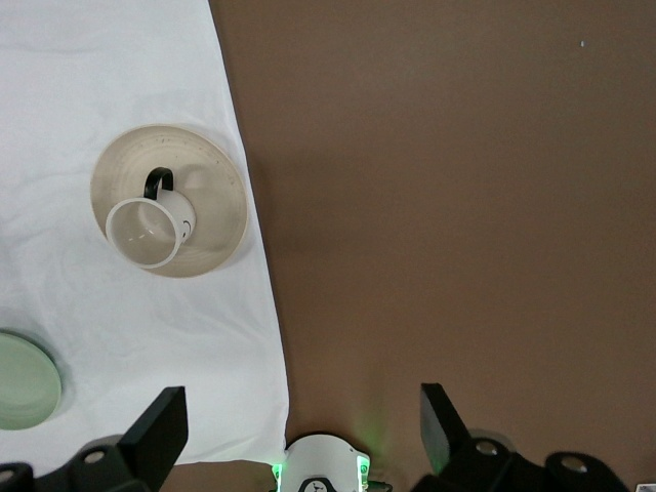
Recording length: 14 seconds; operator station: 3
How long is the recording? 14 seconds
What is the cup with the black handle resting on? It is resting on a round beige plate.
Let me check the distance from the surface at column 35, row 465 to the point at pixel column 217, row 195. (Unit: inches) 24.2
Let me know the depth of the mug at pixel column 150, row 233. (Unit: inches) 22.3
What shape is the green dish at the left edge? Round
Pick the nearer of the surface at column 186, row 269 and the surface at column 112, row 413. surface at column 186, row 269
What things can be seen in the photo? A mug, two plates, a white cloth, black gripper fingers, a white device with green lights, and a brown surface
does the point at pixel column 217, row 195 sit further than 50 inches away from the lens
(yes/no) no
